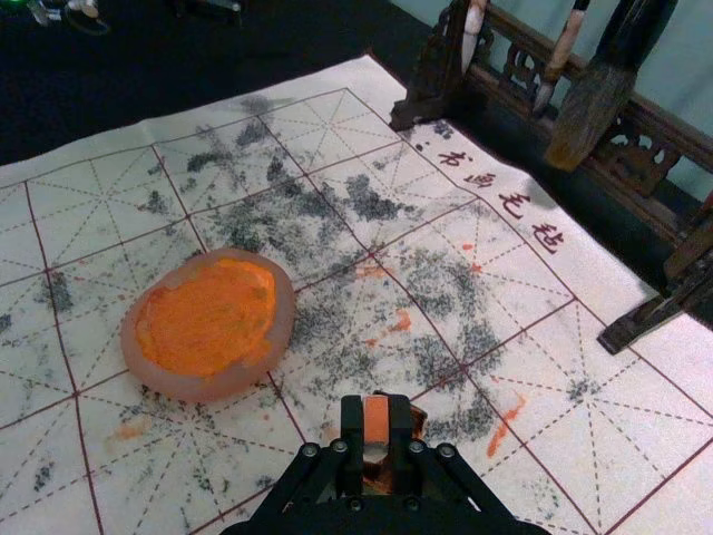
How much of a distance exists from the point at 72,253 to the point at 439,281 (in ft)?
0.83

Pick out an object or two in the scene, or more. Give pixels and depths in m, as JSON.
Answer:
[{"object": "block", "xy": [377, 424], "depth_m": 0.149}]

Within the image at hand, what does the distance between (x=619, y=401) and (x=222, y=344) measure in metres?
0.22

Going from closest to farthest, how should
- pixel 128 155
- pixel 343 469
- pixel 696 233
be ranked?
1. pixel 343 469
2. pixel 696 233
3. pixel 128 155

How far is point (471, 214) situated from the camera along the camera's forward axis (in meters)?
0.32

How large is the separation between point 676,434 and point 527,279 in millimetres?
116

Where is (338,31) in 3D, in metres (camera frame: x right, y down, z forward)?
(-0.018, -0.279, 0.515)

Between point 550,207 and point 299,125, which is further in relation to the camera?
point 299,125

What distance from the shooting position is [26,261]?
29.8 cm

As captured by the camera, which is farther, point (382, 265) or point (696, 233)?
point (382, 265)

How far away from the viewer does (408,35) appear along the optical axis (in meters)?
0.51

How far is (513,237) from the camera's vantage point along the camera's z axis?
0.31 metres

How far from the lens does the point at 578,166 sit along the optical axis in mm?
292

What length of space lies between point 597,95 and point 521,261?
4.37 inches

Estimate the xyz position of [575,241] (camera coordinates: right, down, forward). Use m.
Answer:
(0.160, -0.019, 0.314)

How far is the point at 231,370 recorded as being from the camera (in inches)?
8.88

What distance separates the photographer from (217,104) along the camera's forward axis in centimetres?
41.9

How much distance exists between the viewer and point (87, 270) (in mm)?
294
